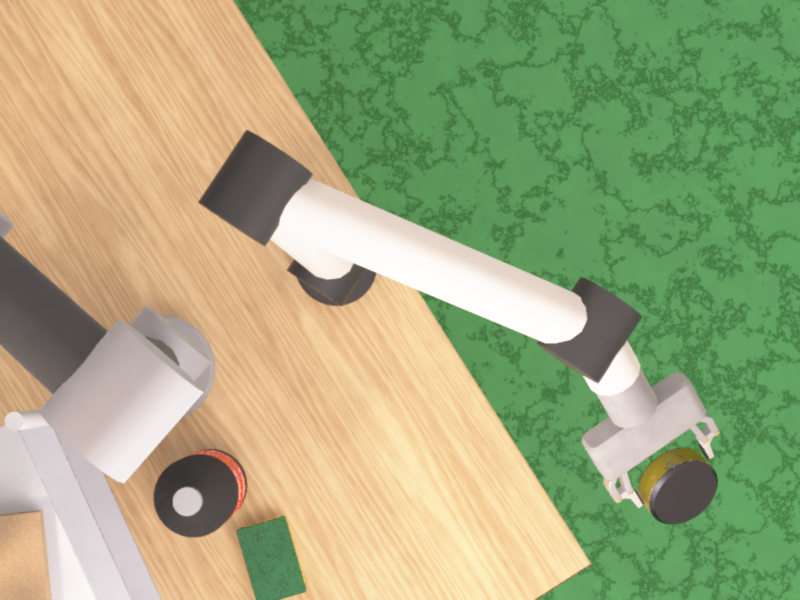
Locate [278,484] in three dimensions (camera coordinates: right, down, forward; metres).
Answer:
(-0.147, 0.223, 2.440)

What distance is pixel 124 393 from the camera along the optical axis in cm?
173.0

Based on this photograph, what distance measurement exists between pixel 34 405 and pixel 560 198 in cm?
122.3

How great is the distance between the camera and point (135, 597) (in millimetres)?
2423

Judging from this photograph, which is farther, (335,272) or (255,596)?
(255,596)

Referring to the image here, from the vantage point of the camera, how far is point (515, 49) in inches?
133.82

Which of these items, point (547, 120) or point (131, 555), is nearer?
point (131, 555)

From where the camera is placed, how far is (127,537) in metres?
2.425

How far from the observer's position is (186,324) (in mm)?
2412

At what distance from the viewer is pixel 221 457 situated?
2325 millimetres

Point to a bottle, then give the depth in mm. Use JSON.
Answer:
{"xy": [200, 492], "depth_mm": 2148}

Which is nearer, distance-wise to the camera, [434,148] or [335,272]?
[335,272]

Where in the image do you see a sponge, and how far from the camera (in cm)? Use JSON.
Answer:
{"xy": [271, 559], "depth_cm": 240.8}

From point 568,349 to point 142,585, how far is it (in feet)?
2.229

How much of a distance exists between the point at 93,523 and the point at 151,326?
226 millimetres

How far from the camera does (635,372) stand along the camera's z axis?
2.098m

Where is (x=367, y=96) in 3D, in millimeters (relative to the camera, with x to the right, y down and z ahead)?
(-55, -342, 3393)

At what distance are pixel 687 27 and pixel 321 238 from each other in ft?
5.367

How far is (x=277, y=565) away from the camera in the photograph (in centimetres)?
240.8
